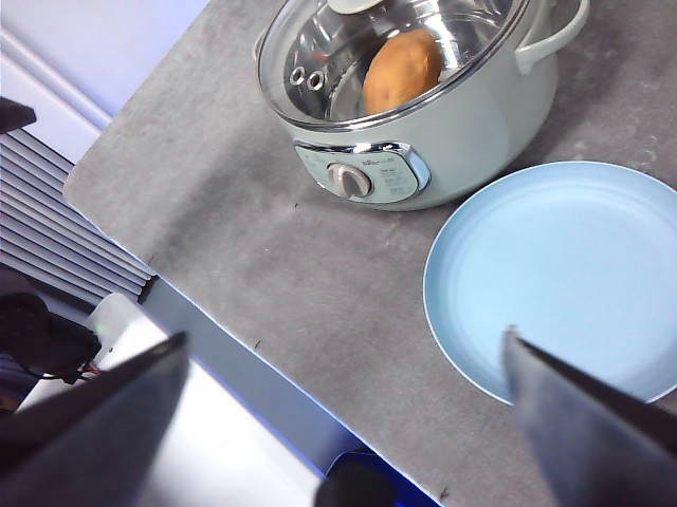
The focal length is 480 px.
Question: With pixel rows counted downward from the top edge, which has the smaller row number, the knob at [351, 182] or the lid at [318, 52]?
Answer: the lid

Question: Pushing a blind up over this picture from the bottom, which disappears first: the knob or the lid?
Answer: the knob

